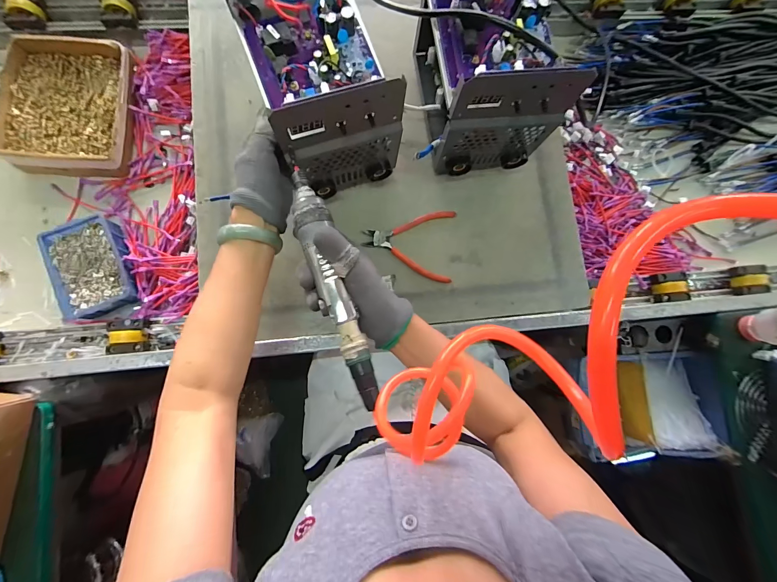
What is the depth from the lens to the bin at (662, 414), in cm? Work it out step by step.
Edge pixels: (581, 439), (723, 440)
Physical size parallel to the image plane: about 24.0 cm
Apparent size = sqrt((723 - 581)^2 + (440 - 439)^2) = 142 px
Focal length: about 340 px
Distance = focal length * physical size / apparent size = 340 * 24.0 / 142 = 57.5 cm
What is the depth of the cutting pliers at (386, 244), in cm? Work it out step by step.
Edge pixels: (362, 230), (451, 282)
Physical size parallel to the image plane: about 16.0 cm
Apparent size = sqrt((451 - 362)^2 + (282 - 230)^2) = 103 px
Distance = focal length * physical size / apparent size = 340 * 16.0 / 103 = 52.8 cm
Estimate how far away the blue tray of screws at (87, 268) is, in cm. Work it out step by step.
Edge pixels: (76, 220), (108, 317)
Physical size parallel to the image plane: about 16.5 cm
Apparent size = sqrt((108 - 76)^2 + (317 - 220)^2) = 102 px
Distance = focal length * physical size / apparent size = 340 * 16.5 / 102 = 55.0 cm
